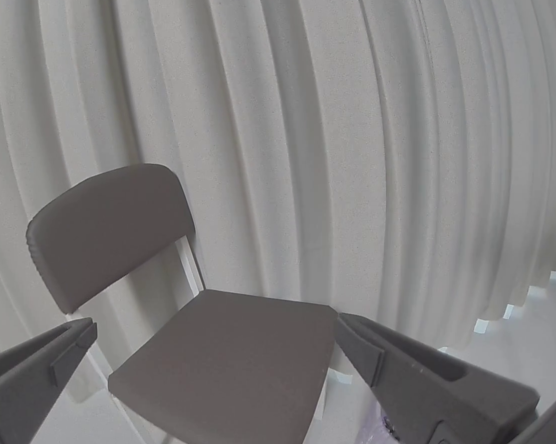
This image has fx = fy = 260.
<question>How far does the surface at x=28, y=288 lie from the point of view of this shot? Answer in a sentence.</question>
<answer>Its depth is about 52.4 cm.</answer>
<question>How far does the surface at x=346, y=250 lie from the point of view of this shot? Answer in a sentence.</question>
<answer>Its depth is about 72.1 cm.</answer>
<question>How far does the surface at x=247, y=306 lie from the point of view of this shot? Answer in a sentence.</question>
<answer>Its depth is about 59.7 cm.</answer>
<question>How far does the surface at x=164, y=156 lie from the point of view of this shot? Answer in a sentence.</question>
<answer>Its depth is about 57.6 cm.</answer>
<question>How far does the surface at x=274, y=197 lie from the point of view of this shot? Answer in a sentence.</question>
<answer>Its depth is about 60.3 cm.</answer>
